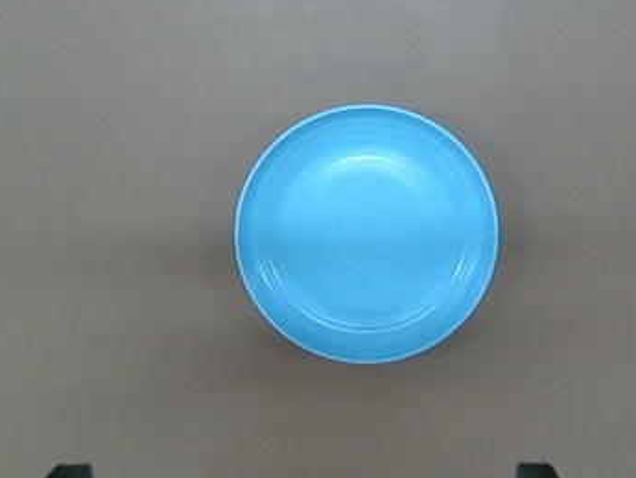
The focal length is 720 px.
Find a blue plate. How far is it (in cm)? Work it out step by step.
Pixel: (365, 215)
Opposite edges: (236, 234), (496, 234)
Size in the image = 496 - 236 = 260 px
Actual size ≈ 19.5 cm
Distance from the camera = focal length * actual size / size in the image = 720 * 19.5 / 260 = 54.0 cm
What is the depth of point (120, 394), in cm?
58.1
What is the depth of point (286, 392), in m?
0.580
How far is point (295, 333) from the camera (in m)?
0.551
